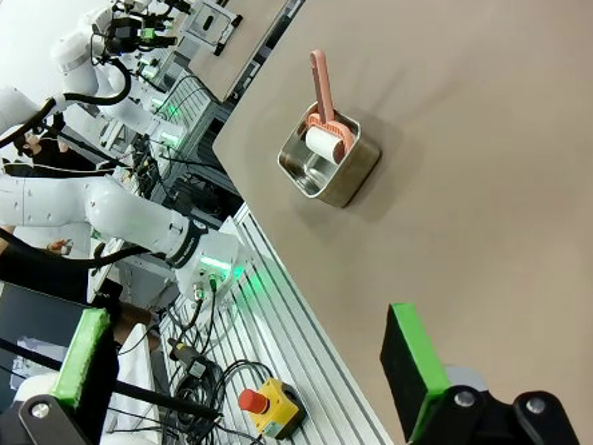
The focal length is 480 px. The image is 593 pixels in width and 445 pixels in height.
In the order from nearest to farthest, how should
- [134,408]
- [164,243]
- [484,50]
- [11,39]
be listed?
[484,50], [164,243], [134,408], [11,39]

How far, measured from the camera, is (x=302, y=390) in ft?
2.69

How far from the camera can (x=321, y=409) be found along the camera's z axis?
762 millimetres

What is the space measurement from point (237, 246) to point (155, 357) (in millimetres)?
429

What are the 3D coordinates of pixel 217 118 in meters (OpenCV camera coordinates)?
(-0.369, -0.486, 2.209)

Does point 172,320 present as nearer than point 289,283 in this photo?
No

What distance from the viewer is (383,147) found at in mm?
683

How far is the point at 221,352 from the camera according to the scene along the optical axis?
107.2 centimetres

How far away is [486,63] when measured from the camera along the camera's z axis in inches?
22.70

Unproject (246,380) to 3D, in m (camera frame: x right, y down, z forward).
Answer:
(-0.098, 0.323, 0.955)

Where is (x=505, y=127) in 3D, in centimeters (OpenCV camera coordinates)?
(24.1, -10.5, 51.3)

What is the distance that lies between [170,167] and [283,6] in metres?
0.92

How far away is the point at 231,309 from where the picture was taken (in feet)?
3.68

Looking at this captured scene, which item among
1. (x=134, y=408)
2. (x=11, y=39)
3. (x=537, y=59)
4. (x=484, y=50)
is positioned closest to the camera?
(x=537, y=59)

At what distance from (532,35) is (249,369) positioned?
2.581 feet

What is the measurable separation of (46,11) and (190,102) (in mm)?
2430

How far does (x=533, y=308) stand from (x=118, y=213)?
85.8 cm

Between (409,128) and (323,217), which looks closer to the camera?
(409,128)

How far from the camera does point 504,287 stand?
43.9 cm

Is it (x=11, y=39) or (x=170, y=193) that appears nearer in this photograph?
(x=170, y=193)

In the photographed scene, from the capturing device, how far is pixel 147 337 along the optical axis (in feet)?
4.48

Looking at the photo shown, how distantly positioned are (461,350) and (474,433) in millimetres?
387

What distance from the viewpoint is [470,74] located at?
593 mm
